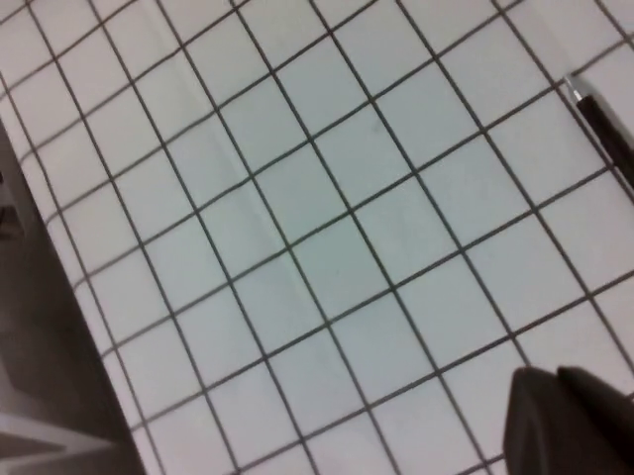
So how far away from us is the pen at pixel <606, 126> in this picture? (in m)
I'd say 0.326 meters.

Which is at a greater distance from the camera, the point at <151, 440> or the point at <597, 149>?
I think the point at <151, 440>.

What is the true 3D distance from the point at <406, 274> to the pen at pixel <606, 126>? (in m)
~0.134 meters

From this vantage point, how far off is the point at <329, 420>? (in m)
Roughly 0.356 meters from the viewpoint.

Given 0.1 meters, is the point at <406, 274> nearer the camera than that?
no

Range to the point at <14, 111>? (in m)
0.430 meters or so.

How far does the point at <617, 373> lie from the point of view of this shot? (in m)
It's roughly 0.318 meters from the lens.

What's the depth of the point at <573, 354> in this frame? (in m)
Approximately 0.325 meters.

